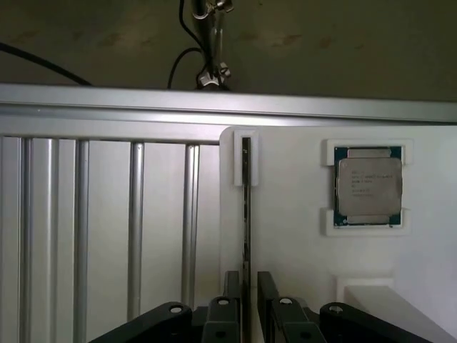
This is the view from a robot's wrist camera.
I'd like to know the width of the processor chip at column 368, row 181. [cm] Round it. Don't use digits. four centimetres
